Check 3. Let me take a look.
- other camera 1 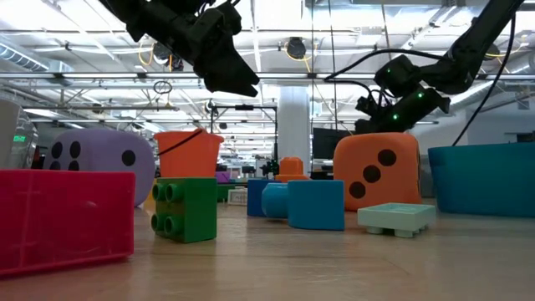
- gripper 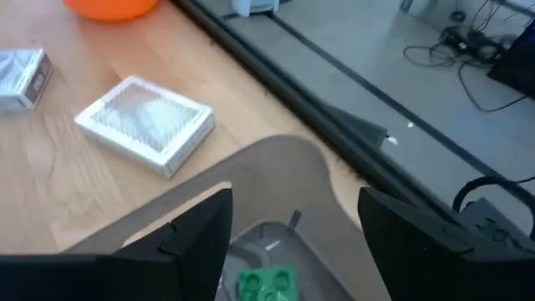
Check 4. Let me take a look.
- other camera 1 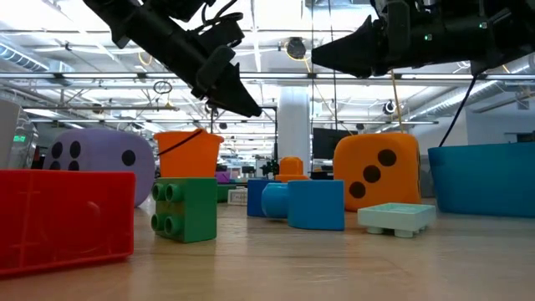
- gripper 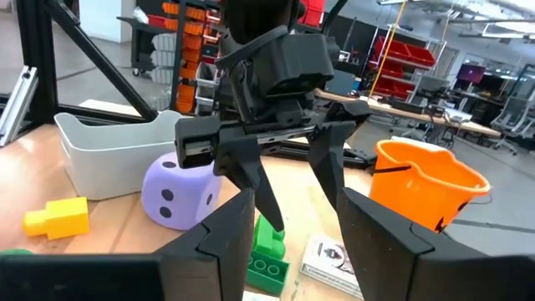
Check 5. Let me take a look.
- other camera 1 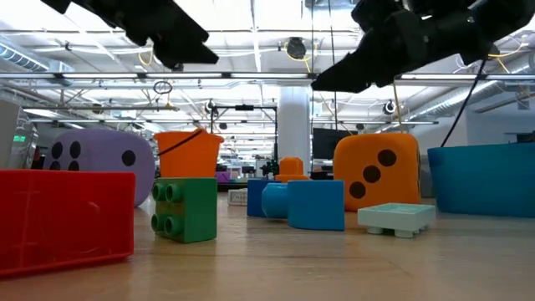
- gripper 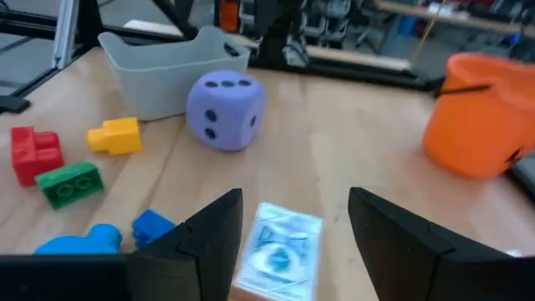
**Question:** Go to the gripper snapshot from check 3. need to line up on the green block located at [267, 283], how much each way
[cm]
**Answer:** 1.1 cm left, then 6.3 cm down

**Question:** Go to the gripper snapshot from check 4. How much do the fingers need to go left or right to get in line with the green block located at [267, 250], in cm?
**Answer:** 1.2 cm left

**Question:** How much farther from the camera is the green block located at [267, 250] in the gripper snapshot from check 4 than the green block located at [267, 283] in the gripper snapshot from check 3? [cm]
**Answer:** 17.2 cm

